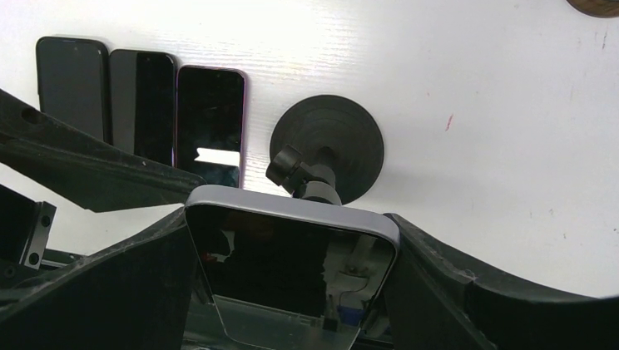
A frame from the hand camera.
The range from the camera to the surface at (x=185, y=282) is 121 millimeters.
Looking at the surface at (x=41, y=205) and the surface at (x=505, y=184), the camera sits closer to the surface at (x=41, y=205).
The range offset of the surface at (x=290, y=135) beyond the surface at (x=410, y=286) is 250 millimeters.
